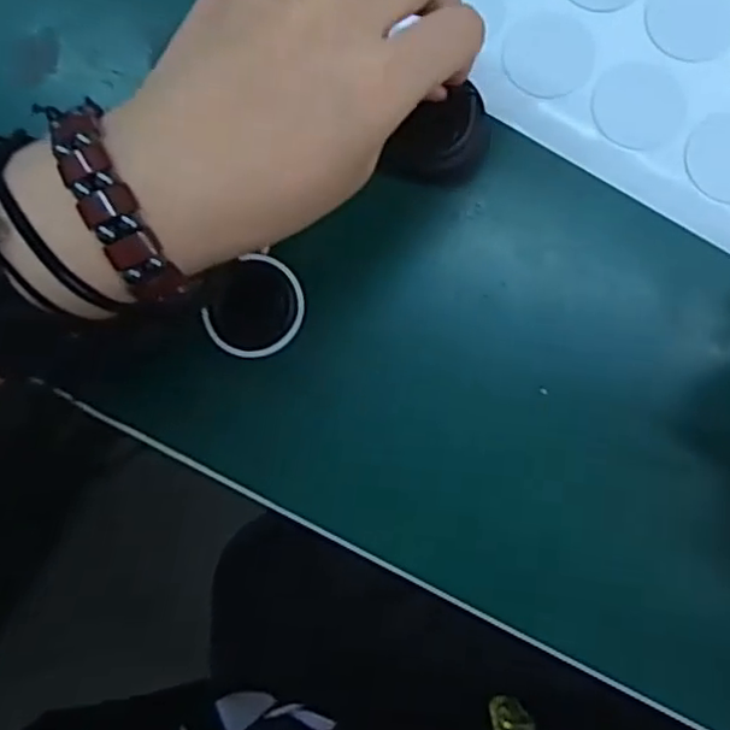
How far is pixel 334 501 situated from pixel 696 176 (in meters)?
0.201

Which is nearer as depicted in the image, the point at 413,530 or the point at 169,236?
the point at 169,236

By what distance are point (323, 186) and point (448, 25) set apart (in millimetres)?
62

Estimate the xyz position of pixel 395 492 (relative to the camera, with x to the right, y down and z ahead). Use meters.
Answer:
(0.015, 0.053, 0.346)

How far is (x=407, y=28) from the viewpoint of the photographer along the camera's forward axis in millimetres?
209

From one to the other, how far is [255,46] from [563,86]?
0.131 metres

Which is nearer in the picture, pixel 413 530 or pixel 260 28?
pixel 260 28

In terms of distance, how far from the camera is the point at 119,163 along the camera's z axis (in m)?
0.211

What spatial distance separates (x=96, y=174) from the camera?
8.13 inches

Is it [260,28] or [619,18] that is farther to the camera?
[619,18]

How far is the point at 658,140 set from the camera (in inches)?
10.51

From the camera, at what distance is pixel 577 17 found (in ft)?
0.893

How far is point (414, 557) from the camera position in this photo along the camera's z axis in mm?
346

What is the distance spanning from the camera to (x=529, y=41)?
0.276 meters

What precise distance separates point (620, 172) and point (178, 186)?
0.164 meters

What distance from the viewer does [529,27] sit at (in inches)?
10.85

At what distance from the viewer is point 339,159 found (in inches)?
8.50

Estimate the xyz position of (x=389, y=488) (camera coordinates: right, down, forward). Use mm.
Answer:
(13, 52, 345)

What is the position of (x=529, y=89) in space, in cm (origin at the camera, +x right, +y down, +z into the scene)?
(6.4, -10.8, 27.7)

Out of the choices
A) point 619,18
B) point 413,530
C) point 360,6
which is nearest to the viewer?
point 360,6

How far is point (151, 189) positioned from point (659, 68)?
7.51 inches

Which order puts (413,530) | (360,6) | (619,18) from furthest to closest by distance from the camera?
(413,530) > (619,18) > (360,6)

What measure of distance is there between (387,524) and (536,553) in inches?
2.62
